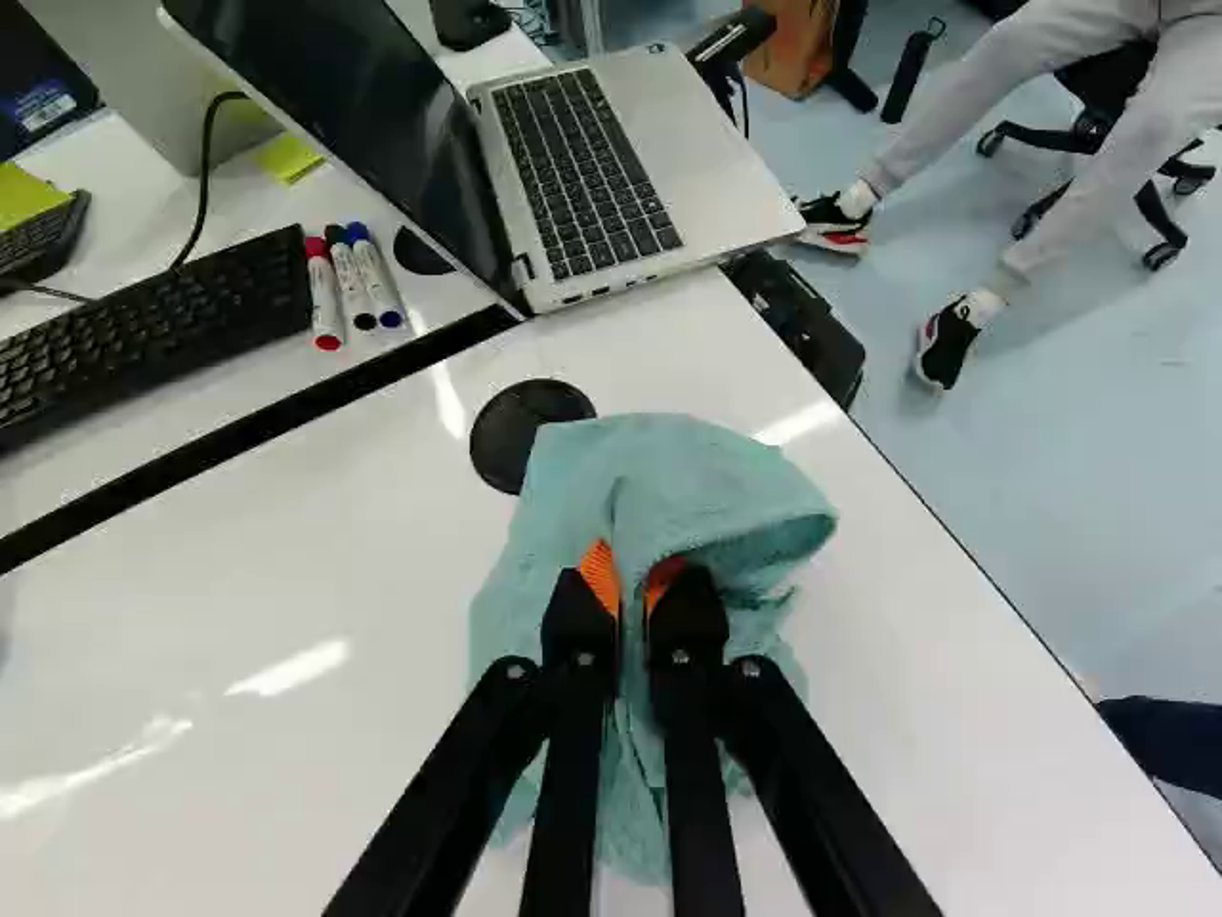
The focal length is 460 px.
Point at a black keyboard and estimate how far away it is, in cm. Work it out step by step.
Pixel: (600, 214)
Edge pixels: (526, 190), (635, 153)
Size in pixels = sqrt((635 - 526)^2 + (190 - 153)^2) = 115 px
Physical size: about 10.2 cm
Distance from the camera = focal length * physical size / size in pixels = 460 * 10.2 / 115 = 40.8 cm
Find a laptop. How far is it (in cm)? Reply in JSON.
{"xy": [575, 182], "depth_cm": 39.1}
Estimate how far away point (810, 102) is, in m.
1.72
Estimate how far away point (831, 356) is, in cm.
107.2
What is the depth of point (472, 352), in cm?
35.0
